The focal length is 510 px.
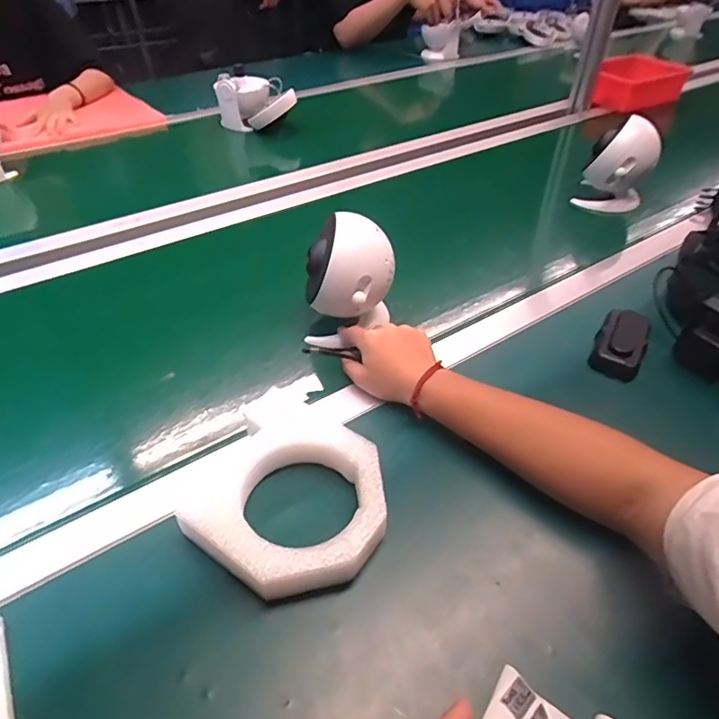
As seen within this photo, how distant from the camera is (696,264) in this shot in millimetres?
633

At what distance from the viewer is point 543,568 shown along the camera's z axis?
40.8 centimetres

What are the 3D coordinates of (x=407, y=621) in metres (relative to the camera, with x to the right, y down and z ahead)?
(0.036, 0.195, 0.377)

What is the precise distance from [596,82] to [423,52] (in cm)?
57.4

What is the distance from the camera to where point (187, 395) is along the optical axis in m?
0.836

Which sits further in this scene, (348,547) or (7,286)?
(7,286)

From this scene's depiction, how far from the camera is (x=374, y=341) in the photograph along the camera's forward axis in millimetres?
513

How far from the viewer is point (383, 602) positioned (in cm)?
38.4

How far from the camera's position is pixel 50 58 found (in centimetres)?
123.6

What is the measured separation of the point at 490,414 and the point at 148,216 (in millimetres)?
648

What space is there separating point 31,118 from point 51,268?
0.564 meters

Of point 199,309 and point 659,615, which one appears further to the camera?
point 199,309

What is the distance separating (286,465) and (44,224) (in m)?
1.181

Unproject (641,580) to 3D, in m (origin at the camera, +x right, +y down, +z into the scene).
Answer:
(0.222, 0.174, 0.400)

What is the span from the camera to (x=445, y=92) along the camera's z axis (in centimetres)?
158.3

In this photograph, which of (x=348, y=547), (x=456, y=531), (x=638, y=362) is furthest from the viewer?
(x=638, y=362)

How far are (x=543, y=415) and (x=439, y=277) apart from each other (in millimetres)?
1183

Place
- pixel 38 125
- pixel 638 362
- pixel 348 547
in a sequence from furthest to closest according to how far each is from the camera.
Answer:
1. pixel 38 125
2. pixel 638 362
3. pixel 348 547

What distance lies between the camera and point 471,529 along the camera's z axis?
0.426 metres

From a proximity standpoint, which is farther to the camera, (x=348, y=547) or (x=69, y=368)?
(x=69, y=368)

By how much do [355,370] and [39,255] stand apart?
53.3 cm

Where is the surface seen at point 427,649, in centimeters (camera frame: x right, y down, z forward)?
(4.9, 20.9, 36.6)

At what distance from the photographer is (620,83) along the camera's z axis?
1.182m
